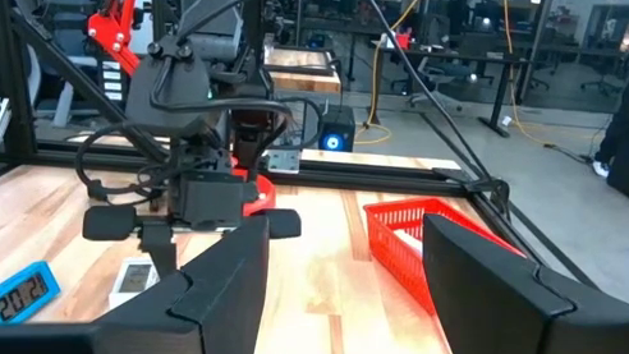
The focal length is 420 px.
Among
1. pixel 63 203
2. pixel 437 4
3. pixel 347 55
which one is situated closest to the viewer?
pixel 63 203

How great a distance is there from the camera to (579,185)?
10.396 ft

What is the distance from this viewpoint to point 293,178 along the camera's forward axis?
679mm

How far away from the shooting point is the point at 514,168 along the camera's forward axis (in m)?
3.45

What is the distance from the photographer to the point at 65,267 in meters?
0.43

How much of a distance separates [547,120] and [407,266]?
191.82 inches

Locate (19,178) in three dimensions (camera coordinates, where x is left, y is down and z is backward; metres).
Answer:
(0.441, 0.002, -0.620)

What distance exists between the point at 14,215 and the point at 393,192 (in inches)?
20.92

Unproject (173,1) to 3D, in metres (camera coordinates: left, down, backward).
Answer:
(0.617, -0.766, -1.797)

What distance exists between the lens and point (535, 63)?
167.84 inches

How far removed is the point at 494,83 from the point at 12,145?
475.1 centimetres

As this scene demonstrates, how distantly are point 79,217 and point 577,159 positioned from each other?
4195 millimetres

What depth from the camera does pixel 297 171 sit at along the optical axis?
26.77 inches

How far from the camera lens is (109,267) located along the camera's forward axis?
44.2 centimetres

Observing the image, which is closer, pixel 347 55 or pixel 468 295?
pixel 468 295

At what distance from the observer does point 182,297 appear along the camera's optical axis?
0.07 m

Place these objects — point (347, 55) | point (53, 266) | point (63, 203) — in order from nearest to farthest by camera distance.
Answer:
point (53, 266) < point (63, 203) < point (347, 55)

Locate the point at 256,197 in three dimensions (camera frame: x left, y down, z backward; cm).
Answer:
(4.7, 1.6, -34.3)

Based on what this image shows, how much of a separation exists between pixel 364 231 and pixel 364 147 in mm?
2752

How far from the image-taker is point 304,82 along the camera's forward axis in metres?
1.54

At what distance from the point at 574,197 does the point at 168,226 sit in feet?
10.79

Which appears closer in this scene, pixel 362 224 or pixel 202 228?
pixel 202 228

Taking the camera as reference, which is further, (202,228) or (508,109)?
(508,109)
